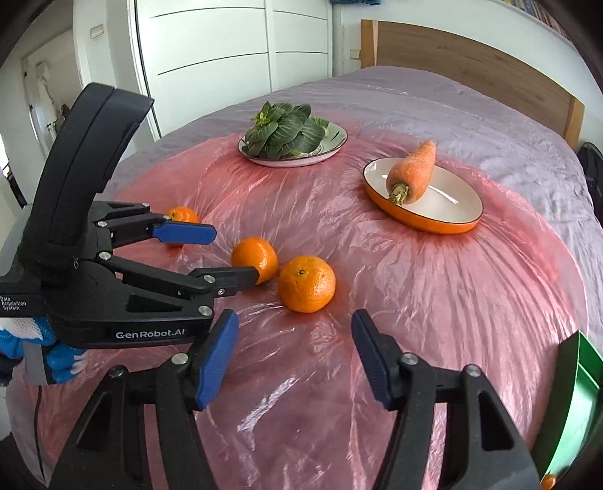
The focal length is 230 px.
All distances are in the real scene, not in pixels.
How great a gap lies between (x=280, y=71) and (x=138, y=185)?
4.067 ft

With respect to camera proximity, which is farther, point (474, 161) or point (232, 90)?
point (232, 90)

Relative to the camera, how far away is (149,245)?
0.230m

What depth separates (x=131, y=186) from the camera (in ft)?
0.928

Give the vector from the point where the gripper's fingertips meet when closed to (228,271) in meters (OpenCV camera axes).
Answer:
(-0.043, -0.025, 0.015)

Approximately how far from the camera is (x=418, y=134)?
39.3 cm

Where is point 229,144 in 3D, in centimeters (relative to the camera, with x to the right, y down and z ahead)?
(-11.3, -19.0, 36.5)

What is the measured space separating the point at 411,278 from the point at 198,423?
0.640ft

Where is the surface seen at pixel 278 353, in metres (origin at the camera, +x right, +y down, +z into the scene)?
(-0.011, 0.070, 0.152)

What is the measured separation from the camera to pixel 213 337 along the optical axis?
0.091m

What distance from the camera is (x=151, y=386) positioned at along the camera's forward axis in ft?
0.204

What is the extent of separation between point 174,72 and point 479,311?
1162mm

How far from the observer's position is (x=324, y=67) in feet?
4.259

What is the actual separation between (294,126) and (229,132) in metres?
0.199

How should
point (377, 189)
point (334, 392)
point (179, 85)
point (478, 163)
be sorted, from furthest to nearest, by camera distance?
point (179, 85)
point (478, 163)
point (377, 189)
point (334, 392)

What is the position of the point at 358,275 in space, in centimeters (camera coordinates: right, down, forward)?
(5.1, 1.8, 18.2)

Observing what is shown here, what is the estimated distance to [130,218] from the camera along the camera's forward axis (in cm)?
13.7

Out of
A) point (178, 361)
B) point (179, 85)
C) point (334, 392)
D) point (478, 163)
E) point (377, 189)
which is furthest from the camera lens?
point (179, 85)

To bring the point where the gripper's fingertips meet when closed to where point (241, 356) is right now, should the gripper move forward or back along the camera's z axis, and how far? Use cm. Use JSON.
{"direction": "forward", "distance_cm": 2.3}

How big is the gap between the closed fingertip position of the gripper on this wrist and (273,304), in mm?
58

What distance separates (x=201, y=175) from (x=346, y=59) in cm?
172.5

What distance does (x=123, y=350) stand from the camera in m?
0.146

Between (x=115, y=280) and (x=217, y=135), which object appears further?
(x=217, y=135)

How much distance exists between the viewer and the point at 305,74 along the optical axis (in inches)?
47.34

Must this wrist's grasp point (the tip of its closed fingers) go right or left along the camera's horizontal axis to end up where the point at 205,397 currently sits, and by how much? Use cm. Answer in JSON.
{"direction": "left", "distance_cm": 3.2}

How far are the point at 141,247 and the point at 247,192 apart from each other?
145 mm
